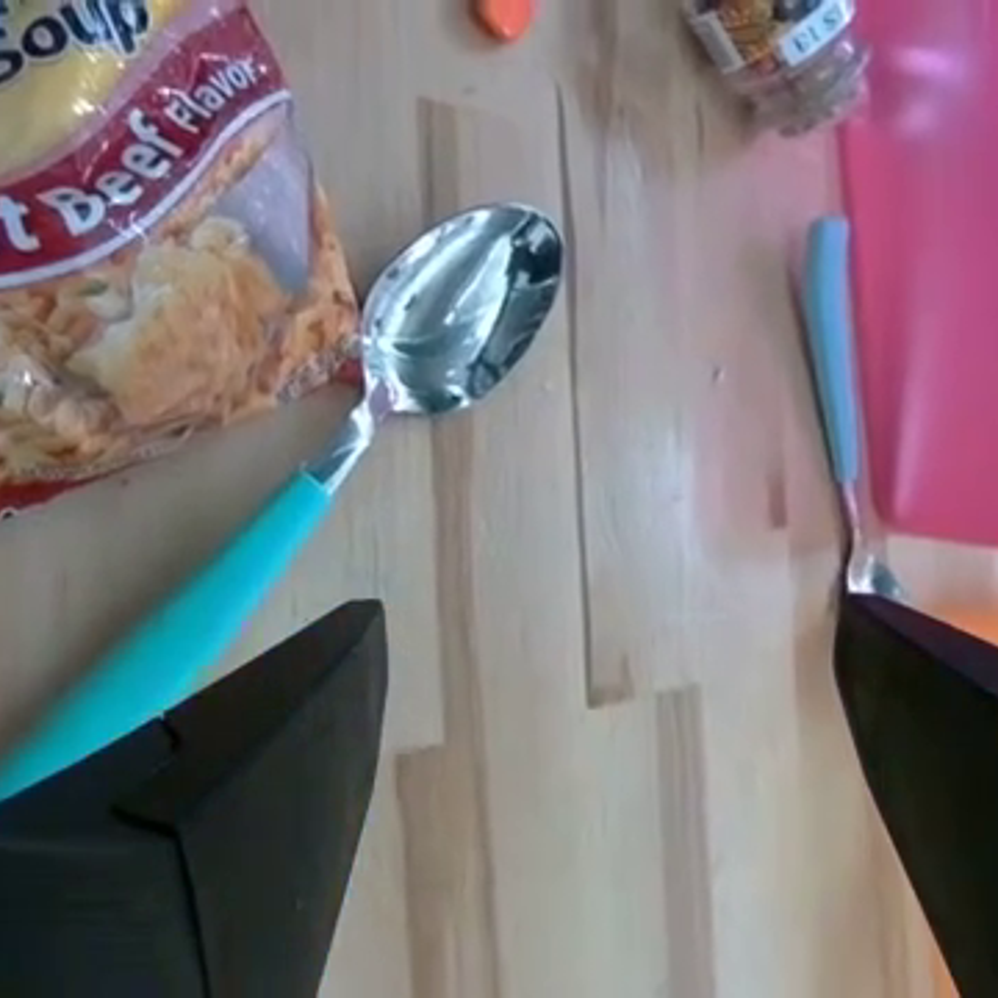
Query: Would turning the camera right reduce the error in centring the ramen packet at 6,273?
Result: No
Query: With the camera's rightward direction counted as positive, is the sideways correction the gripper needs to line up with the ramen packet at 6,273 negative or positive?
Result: Negative
